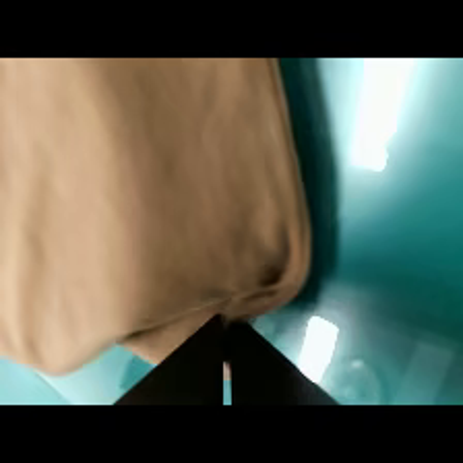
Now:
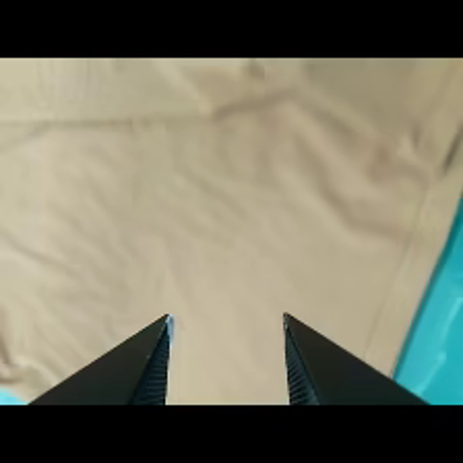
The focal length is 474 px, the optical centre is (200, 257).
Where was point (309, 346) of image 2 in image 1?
on the gripper
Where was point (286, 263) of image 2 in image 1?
out of view
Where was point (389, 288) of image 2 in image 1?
out of view
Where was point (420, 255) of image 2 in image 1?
out of view
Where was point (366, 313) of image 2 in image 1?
out of view
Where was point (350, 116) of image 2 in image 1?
out of view
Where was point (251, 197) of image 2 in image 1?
out of view
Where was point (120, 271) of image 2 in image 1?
out of view
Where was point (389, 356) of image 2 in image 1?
out of view
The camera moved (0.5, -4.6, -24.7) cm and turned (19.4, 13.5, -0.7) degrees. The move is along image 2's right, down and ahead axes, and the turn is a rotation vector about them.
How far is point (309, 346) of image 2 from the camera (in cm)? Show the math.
In image 1: it moves with the camera, so can't triangulate
Depth ≈ 14.4 cm
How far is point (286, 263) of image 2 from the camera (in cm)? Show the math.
In image 1: out of view, so can't triangulate
Depth ≈ 34.1 cm
